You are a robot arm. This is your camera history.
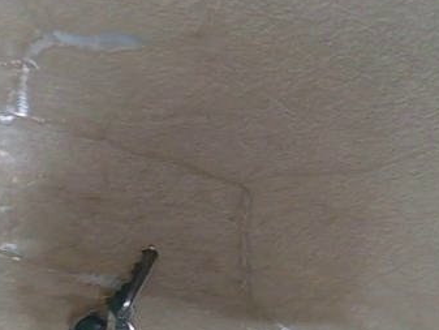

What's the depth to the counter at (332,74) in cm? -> Close to 9.2 centimetres.
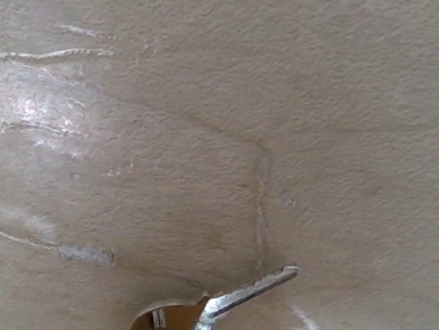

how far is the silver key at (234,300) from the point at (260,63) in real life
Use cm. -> Around 4.0 centimetres.
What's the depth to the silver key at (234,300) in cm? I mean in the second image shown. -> 8.6 centimetres from the camera.
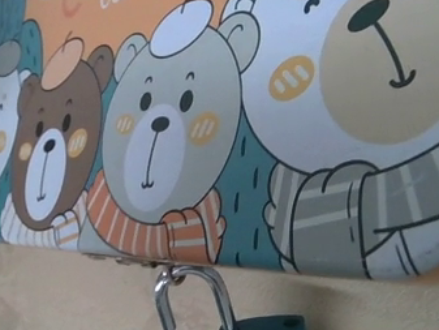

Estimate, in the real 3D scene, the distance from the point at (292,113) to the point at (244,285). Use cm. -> It comes to 10.5 centimetres.
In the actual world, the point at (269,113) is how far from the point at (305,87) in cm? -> roughly 0.8 centimetres
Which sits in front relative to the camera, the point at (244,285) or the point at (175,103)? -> Closer: the point at (175,103)
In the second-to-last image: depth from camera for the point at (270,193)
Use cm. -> Around 7.9 centimetres.
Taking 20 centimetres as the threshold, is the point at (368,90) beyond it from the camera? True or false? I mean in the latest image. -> False
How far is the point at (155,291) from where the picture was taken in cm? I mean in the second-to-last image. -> The camera is 8.6 centimetres from the point at (155,291).
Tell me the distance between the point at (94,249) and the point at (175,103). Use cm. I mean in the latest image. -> It comes to 4.0 centimetres.
